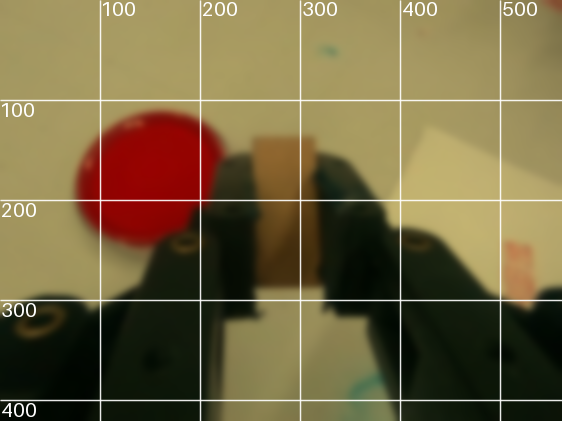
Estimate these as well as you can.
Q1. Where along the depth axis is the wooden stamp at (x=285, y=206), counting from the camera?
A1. 9.9 cm

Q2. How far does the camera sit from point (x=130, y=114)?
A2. 21.9 cm

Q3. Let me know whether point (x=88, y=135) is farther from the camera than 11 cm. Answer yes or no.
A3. yes

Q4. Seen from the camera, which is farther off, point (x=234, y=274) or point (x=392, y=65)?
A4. point (x=392, y=65)

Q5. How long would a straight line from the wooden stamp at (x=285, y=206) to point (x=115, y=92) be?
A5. 17.7 cm

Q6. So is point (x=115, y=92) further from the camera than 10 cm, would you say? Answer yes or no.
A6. yes

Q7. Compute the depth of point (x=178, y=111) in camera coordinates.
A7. 22.0 cm

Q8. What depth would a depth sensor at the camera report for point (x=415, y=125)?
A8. 21.6 cm

